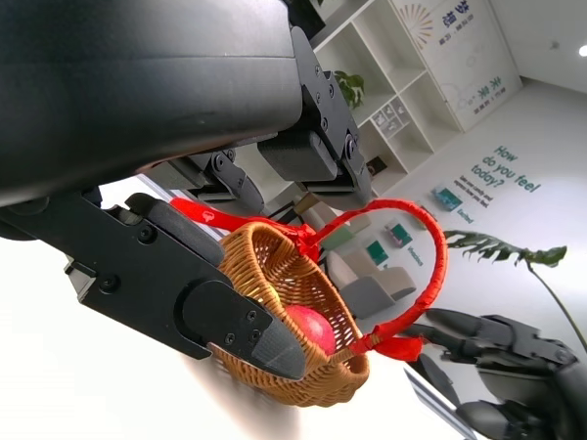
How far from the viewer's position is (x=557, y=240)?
270.3cm

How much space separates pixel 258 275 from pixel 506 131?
389.3cm

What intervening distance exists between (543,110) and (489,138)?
0.48 meters

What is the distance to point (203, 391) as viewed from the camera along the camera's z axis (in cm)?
30.6

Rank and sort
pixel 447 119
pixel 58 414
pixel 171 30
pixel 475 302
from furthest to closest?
pixel 447 119
pixel 475 302
pixel 58 414
pixel 171 30

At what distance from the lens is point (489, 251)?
2.02m

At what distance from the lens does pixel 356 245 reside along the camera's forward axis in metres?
3.74

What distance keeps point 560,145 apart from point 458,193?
2.832ft

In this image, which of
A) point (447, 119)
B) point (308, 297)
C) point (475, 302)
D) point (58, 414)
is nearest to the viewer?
point (58, 414)

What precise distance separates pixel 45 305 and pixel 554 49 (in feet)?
12.95

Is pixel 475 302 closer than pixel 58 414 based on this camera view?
No

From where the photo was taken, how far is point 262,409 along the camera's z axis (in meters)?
0.35

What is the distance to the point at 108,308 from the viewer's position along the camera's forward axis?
86mm

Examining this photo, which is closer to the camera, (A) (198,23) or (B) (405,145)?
(A) (198,23)

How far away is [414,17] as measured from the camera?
3303 millimetres

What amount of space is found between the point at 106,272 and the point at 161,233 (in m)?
0.01

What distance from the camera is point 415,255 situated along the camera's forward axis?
335.2 cm

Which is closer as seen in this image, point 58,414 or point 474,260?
point 58,414

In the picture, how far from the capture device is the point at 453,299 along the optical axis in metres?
2.90

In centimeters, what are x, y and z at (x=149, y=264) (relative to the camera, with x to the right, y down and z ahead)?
(-3.3, 1.0, 9.0)

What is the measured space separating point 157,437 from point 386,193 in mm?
3944

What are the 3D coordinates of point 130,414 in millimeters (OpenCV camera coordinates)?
(-102, 122, 240)

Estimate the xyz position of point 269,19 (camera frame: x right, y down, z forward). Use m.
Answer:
(-0.005, -0.046, 0.088)
